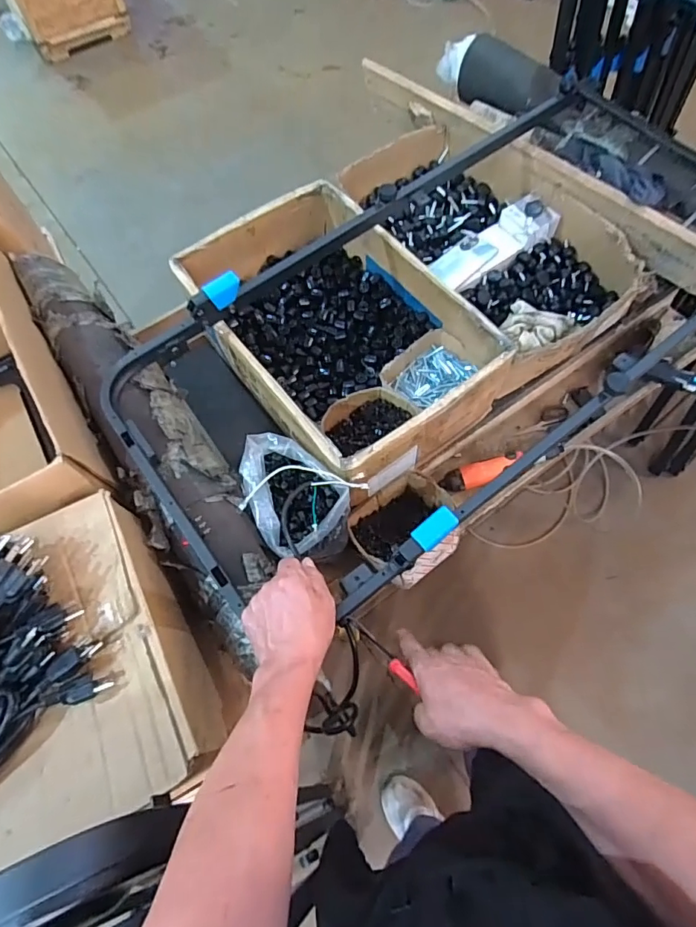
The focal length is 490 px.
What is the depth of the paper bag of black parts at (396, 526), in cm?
80.9
